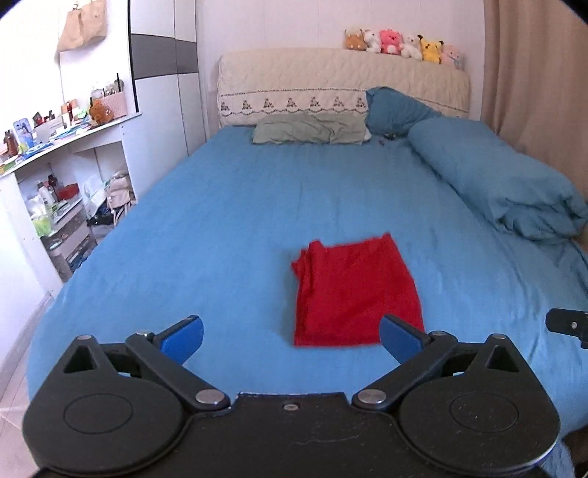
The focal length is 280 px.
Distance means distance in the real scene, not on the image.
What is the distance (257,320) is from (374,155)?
3.396ft

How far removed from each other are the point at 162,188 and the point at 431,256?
917 millimetres

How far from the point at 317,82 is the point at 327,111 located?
0.684 feet

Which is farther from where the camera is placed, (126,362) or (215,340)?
(215,340)

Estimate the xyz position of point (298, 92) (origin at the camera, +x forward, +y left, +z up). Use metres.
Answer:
(1.518, -0.022, 1.044)

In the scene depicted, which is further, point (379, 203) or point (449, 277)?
point (379, 203)

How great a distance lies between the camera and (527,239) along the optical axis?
0.61 metres

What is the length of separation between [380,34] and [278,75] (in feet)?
2.57

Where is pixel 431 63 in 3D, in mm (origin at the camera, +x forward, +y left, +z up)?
(1325, -932, 1308)

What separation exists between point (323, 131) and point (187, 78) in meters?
0.98

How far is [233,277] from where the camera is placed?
0.54 metres

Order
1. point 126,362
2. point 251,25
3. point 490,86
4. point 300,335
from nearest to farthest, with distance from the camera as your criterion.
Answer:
point 126,362 < point 300,335 < point 490,86 < point 251,25

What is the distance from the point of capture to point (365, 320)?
41.7cm

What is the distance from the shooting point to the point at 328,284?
0.48 m

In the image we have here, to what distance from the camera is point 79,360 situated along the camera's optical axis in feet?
0.22

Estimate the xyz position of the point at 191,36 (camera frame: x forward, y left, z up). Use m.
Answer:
(1.306, 0.712, 1.505)

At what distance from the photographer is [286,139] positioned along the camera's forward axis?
4.445 ft

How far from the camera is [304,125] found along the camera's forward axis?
1.34 metres

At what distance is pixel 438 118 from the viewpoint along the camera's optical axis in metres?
1.10

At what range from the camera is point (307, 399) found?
6.1 cm

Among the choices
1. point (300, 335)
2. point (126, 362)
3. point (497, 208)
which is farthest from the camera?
point (497, 208)

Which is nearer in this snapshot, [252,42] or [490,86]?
[490,86]

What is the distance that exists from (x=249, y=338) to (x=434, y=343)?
1.224 ft
